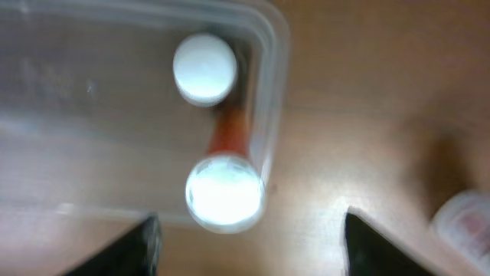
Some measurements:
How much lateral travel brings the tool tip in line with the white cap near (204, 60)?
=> left by 2.0 cm
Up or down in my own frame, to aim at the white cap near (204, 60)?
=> up
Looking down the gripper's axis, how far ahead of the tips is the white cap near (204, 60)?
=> 5.9 cm
